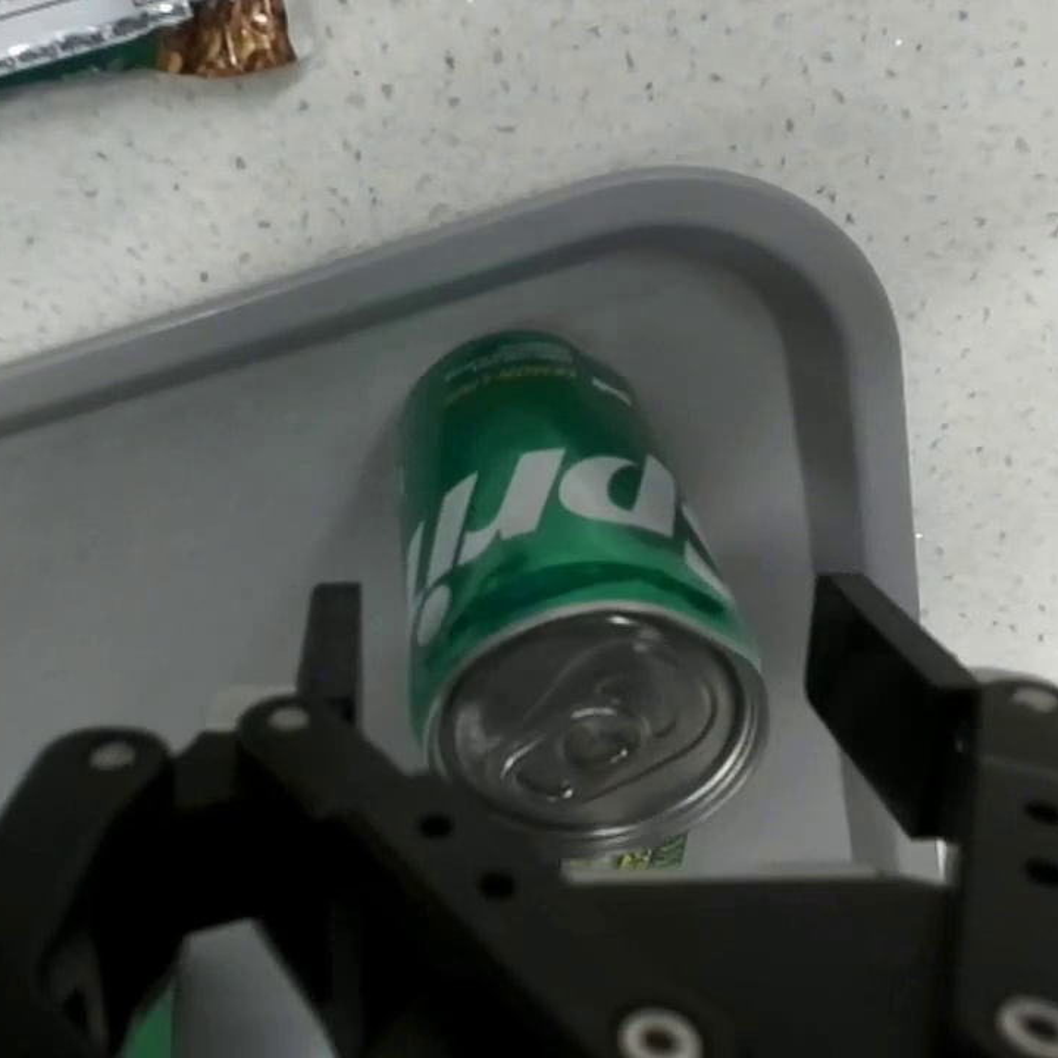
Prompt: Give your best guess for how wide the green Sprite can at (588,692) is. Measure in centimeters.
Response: Around 5.2 centimetres, I'd say.

